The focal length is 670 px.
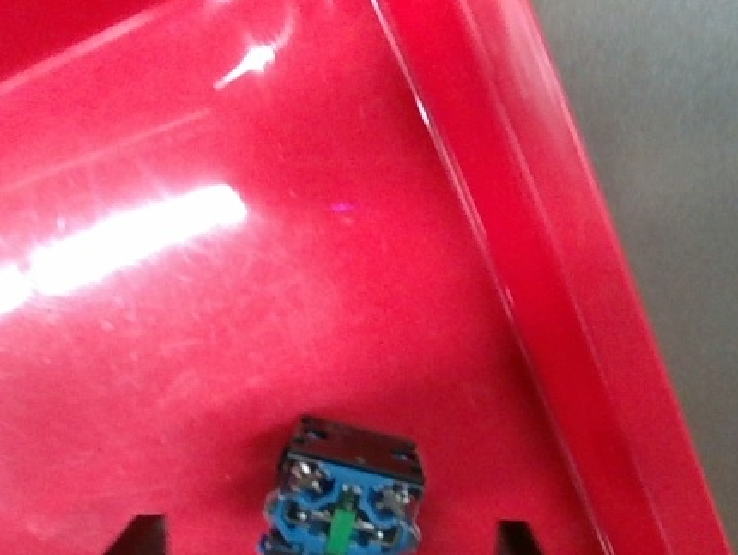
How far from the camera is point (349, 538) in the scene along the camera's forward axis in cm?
14.9

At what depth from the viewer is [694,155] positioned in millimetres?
167

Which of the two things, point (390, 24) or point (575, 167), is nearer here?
point (575, 167)

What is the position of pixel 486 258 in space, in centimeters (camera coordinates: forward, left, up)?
(16.9, -3.0, 0.5)

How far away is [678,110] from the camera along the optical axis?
6.51 inches

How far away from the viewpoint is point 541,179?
5.51 inches

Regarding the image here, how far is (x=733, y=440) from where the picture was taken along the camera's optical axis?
17.7 cm

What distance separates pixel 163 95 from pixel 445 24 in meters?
0.070

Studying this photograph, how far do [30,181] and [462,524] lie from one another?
0.144 meters

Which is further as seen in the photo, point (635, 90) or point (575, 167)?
point (635, 90)

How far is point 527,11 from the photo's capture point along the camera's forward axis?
0.134 metres

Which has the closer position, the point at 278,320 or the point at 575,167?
the point at 575,167

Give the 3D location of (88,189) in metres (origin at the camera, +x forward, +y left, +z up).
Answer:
(0.168, 0.070, 0.022)

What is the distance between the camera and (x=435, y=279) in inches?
6.70

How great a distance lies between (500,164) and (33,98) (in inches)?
4.49

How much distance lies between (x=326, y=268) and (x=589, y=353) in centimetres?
6.7

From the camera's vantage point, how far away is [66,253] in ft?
0.559
